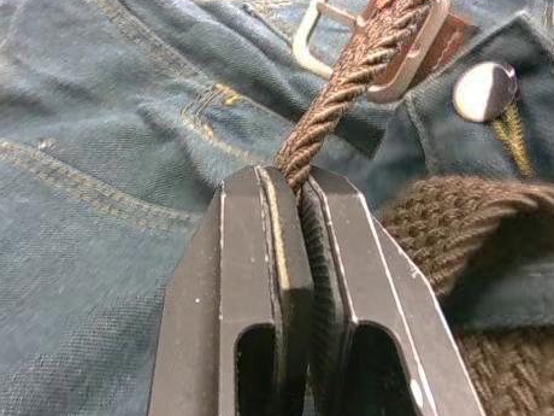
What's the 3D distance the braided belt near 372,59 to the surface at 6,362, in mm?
around 125 mm
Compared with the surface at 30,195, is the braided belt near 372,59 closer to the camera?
yes
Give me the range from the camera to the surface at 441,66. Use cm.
around 14.2 cm
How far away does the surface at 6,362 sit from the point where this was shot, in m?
around 0.131 m
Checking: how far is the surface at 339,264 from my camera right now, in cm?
around 6.5 cm
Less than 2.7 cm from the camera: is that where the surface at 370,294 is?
no
